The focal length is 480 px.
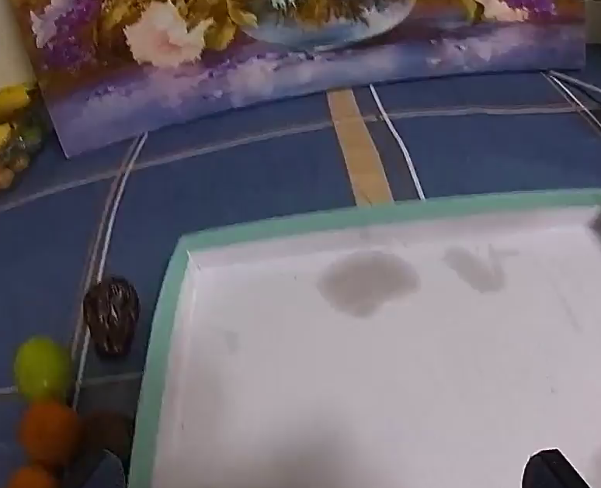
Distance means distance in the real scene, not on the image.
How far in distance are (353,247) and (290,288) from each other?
47mm

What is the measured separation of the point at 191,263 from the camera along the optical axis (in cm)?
29.2

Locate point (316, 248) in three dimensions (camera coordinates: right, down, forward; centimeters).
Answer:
(1.0, 0.3, 28.9)

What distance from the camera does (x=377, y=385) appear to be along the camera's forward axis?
217mm

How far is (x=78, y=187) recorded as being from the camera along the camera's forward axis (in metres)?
0.41

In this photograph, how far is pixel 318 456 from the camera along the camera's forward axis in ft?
0.64

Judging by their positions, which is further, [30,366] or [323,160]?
[323,160]

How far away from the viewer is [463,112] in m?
0.39

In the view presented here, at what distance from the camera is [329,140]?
0.38m

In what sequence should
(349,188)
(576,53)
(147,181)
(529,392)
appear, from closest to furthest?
(529,392) → (349,188) → (147,181) → (576,53)

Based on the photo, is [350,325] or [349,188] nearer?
[350,325]

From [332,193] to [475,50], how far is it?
0.25 meters

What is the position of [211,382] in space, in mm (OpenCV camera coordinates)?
(-46, 71, 235)

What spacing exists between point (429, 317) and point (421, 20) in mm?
317

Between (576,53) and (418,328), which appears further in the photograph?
(576,53)

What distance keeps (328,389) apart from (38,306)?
225 mm

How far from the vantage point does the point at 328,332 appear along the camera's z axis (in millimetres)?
246

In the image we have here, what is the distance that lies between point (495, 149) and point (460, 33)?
0.530 ft

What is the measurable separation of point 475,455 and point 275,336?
12.0cm

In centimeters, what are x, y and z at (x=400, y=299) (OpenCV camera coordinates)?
(5.4, 3.0, 25.3)

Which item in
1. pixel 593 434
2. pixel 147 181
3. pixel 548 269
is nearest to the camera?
pixel 593 434

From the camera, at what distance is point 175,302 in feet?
0.86

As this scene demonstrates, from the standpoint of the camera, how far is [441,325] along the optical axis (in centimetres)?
23.6
